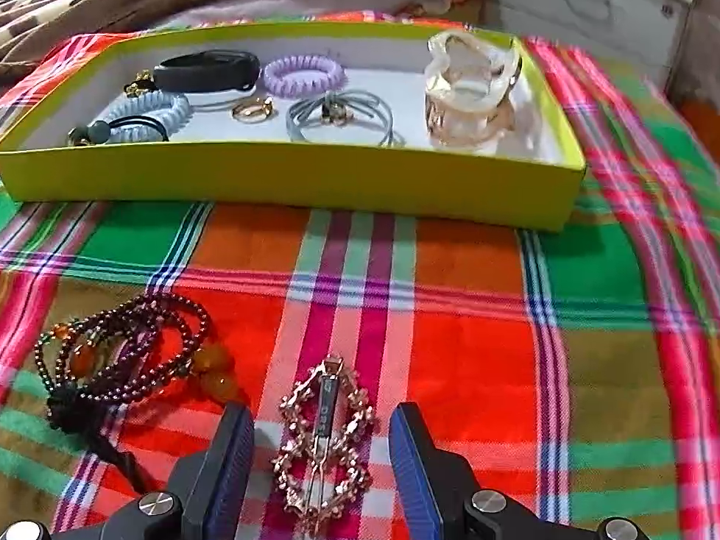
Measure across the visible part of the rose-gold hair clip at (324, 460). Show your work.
Actual size ≈ 2.5 cm
Edge pixels: (274, 457), (365, 464)
Apparent size = √((365 − 274)² + (464 − 457)²) = 91 px
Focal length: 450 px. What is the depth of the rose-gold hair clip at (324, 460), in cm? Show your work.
Depth = focal length × actual size ÷ apparent size = 450 × 2.5 ÷ 91 = 12.4 cm
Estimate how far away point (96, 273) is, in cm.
16.6
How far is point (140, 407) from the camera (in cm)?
13.2
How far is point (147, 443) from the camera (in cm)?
12.4
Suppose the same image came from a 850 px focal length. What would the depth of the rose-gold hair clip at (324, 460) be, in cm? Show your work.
Depth = focal length × actual size ÷ apparent size = 850 × 2.5 ÷ 91 = 23.4 cm
